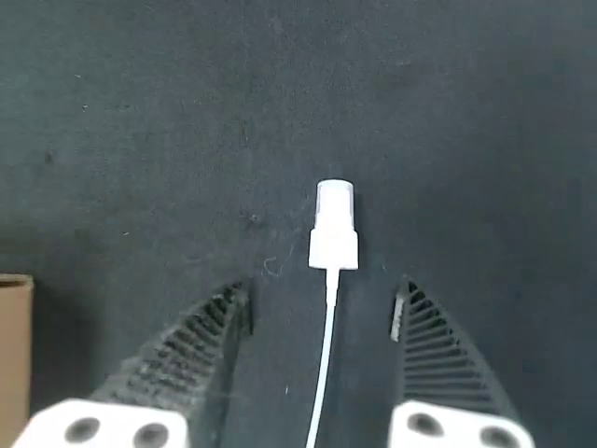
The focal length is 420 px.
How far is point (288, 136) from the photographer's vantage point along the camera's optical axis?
0.214 metres

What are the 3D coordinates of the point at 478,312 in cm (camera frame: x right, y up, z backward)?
(9.3, -4.7, -21.4)

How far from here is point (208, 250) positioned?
0.678 ft

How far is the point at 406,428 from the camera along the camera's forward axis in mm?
75

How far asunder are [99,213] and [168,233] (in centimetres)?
3.4

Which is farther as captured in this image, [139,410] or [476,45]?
[476,45]

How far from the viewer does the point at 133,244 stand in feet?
0.674

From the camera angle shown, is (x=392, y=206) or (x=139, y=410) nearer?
(x=139, y=410)

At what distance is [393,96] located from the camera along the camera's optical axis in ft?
0.719

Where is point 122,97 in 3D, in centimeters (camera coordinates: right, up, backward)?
(-8.4, 6.0, -21.0)

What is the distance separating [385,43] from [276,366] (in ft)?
0.565

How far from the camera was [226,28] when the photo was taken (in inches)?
8.44

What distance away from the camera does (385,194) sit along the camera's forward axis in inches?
8.49

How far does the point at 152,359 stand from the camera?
92 mm

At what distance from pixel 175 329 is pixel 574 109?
232 mm

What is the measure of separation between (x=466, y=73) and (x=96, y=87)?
0.618 feet

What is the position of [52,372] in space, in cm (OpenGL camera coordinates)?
(-11.3, -7.2, -20.0)

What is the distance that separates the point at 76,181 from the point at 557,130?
247 millimetres

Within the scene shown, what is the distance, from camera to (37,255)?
203 mm

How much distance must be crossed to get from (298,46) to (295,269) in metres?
0.113

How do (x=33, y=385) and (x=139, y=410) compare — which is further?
(x=33, y=385)
